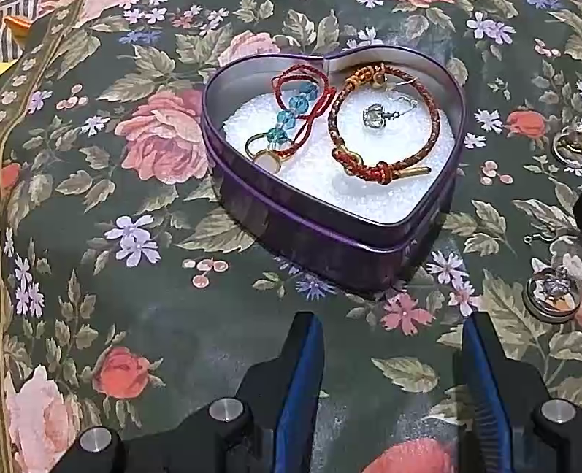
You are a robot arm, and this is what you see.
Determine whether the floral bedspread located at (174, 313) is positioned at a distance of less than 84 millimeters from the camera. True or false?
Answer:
False.
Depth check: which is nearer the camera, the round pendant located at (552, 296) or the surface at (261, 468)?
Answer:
The surface at (261, 468).
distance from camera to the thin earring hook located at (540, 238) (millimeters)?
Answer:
156 millimeters.
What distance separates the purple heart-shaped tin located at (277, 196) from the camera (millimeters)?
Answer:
136 millimeters.
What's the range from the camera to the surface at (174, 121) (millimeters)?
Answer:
193 millimeters.
